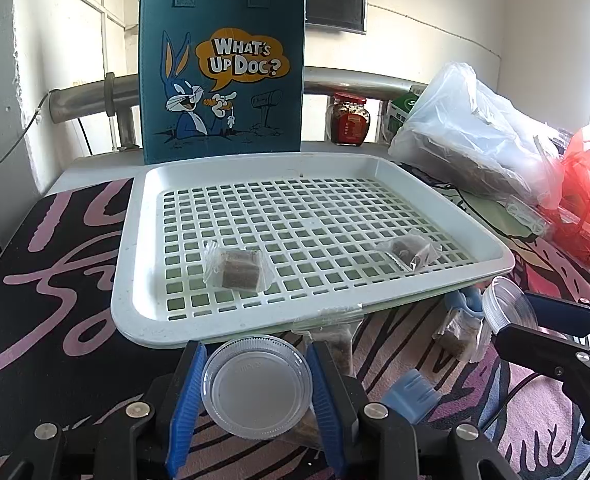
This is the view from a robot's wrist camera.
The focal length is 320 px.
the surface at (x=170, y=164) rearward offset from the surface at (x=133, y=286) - 7 inches
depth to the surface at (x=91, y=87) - 16 inches
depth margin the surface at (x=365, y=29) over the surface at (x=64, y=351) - 51 inches
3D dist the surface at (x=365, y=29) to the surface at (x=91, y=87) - 61 inches
